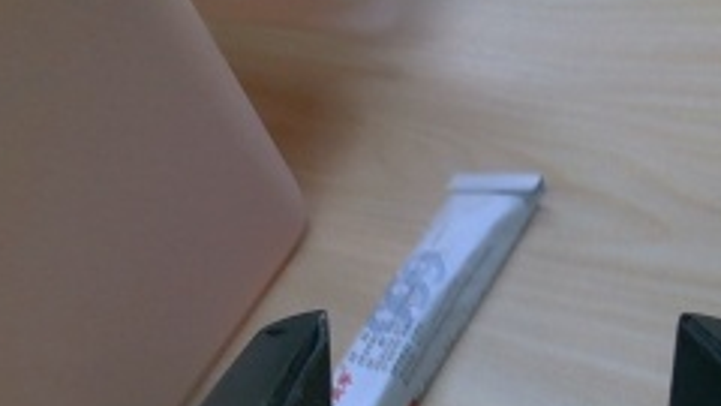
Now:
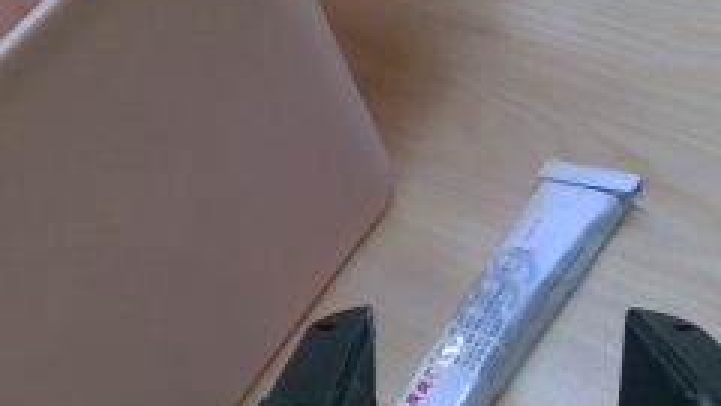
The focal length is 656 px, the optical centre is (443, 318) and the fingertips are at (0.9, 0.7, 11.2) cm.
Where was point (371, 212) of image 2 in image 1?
[285, 241]
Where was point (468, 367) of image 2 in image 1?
[381, 368]
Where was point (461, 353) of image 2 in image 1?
[373, 356]
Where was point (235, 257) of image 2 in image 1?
[136, 279]
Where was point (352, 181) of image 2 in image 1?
[263, 207]
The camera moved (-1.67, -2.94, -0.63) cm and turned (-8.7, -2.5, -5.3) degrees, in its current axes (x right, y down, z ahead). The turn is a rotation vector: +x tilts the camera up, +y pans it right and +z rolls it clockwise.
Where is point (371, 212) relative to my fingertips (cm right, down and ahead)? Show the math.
Match in image 1: (285, 241)
Lens distortion: small
Corrected for the turn = (285, 241) rotated by (8.7, 2.5, 5.3) degrees = (323, 125)
Shift in y = 125 - 212 = -87 px
Pixels from centre = 125 - 318 = -193 px
Depth = (focal length * move down - pixels from centre * move ahead) / shift = (656 * (-2.94) - (-193) * (-0.63)) / (-87) = (-1928.64 - 121.59) / (-87) = -2050.23 / (-87) = 23.6 cm
Right of the camera = (x - centre x) * depth / focal length = (371 - 443) * 23.6 / 656 = -2.6 cm
Down from the camera = (y - centre y) * depth / focal length = (212 - 318) * 23.6 / 656 = -3.8 cm
Offset = (right, down, depth) - fingertips = (-2.6, -3.8, 23.6) - (0.9, 0.7, 11.2) = (-3.5, -4.5, 12.4) cm
Would closing now pinch that exact spot? no
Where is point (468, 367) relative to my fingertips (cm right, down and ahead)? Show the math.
Match in image 1: (381, 368)
Lens distortion: small
Corrected for the turn = (381, 368) rotated by (8.7, 2.5, 5.3) degrees = (410, 264)
Shift in y = 264 - 367 = -103 px
Pixels from centre = 264 - 318 = -54 px
Depth = (focal length * move down - pixels from centre * move ahead) / shift = (656 * (-2.94) - (-54) * (-0.63)) / (-103) = (-1928.64 - 34.02) / (-103) = -1962.66 / (-103) = 19.1 cm
Right of the camera = (x - centre x) * depth / focal length = (468 - 443) * 19.1 / 656 = 0.7 cm
Down from the camera = (y - centre y) * depth / focal length = (367 - 318) * 19.1 / 656 = 1.4 cm
Offset = (right, down, depth) - fingertips = (0.7, 1.4, 19.1) - (0.9, 0.7, 11.2) = (-0.2, 0.7, 7.9) cm
Would closing now pinch that exact spot? no
